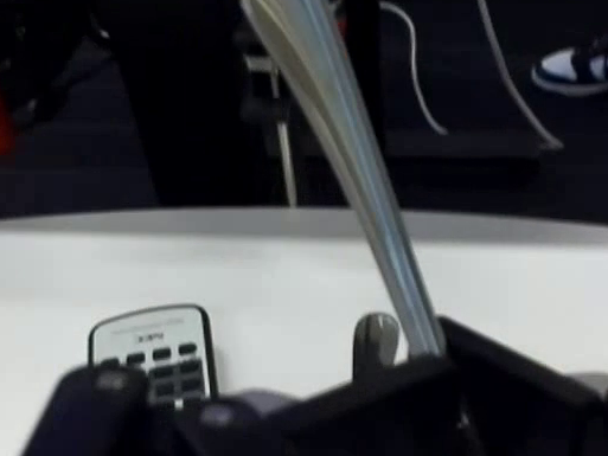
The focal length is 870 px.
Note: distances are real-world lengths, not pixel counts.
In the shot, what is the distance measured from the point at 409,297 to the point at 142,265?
0.262m

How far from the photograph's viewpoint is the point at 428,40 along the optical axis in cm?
202.9

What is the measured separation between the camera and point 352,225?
41.3cm

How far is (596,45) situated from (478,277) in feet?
5.174

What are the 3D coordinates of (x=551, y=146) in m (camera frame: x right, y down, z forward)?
(0.474, -0.156, 1.700)

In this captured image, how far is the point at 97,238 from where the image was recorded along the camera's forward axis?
1.380ft

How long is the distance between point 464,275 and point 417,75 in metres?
1.599

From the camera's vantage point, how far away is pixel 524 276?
380 mm

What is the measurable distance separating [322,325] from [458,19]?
5.983 feet

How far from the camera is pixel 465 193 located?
163.9cm

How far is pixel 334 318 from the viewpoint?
0.372 metres

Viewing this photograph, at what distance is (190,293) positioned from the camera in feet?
1.277

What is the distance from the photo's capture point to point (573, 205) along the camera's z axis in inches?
62.53

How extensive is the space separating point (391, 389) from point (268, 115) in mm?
248

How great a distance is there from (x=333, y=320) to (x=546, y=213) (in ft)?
4.201

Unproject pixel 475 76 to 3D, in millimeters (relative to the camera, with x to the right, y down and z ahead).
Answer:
(368, -326, 1906)

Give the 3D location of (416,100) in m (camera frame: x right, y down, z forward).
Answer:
(0.237, -0.270, 1.866)

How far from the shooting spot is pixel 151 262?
405mm
